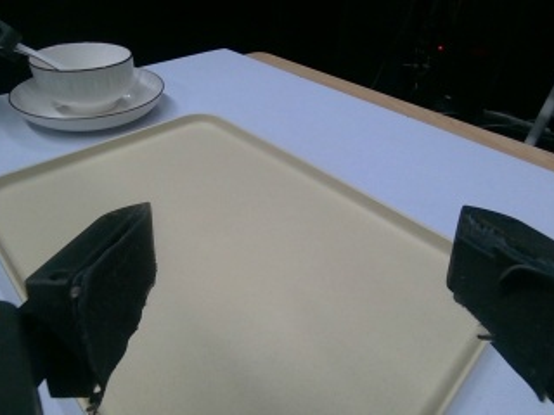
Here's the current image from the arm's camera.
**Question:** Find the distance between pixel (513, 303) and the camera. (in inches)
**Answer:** I'd say 2.9 inches.

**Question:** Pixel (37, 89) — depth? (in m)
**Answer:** I'd say 0.461 metres.

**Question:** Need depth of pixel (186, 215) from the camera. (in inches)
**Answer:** The camera is 12.8 inches from pixel (186, 215).

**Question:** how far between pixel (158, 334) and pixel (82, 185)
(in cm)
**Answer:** I'd say 18.8 centimetres.

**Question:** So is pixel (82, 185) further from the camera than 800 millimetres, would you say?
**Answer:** No.

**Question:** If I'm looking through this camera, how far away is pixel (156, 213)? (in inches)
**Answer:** It's 12.8 inches away.

